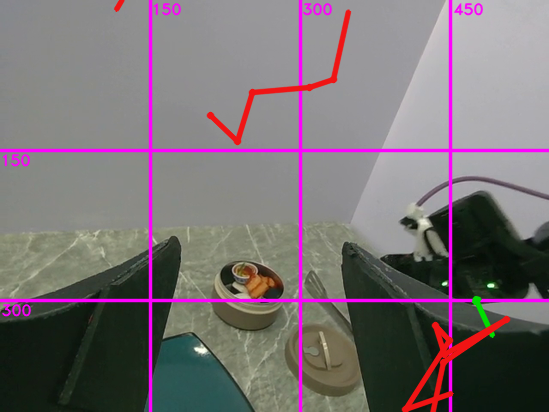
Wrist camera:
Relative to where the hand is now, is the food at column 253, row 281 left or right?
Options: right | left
left
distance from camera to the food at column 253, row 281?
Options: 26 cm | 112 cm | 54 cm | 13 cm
54 cm
